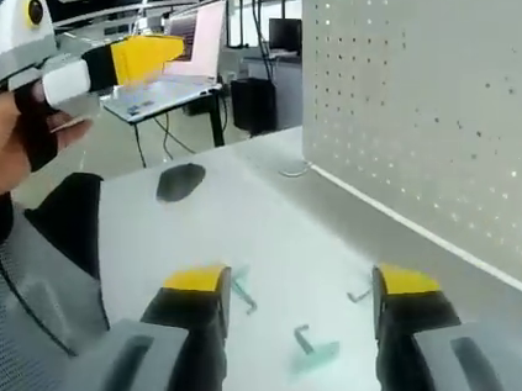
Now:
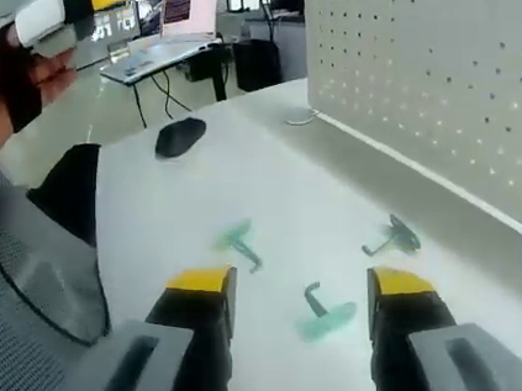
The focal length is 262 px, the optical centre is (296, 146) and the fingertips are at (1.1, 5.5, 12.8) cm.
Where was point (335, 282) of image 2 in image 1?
[322, 324]
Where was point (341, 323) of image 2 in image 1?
[326, 361]
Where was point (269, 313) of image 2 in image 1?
[262, 349]
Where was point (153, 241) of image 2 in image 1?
[155, 279]
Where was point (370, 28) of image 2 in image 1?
[365, 87]
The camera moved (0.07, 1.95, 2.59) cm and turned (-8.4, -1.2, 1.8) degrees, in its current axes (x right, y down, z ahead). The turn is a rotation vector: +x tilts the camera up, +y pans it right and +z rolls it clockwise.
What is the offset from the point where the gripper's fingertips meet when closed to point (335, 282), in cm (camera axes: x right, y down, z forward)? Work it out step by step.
Match in image 1: (322, 324)
Lens distortion: too large to triangulate
Depth by eye ≈ 19.4 cm
Right of the camera ≈ 3.2 cm
Down from the camera ≈ 11.3 cm
Offset = (right, down, depth) - fingertips = (3.2, 11.3, 19.4) - (1.1, 5.5, 12.8) = (2.1, 5.8, 6.6) cm
Between the fingers? no
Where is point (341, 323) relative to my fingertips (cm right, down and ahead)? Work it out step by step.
Match in image 1: (326, 361)
Lens distortion: too large to triangulate
Depth by eye ≈ 16.1 cm
Right of the camera ≈ 3.3 cm
Down from the camera ≈ 13.4 cm
Offset = (right, down, depth) - fingertips = (3.3, 13.4, 16.1) - (1.1, 5.5, 12.8) = (2.2, 7.9, 3.3) cm
Between the fingers? no
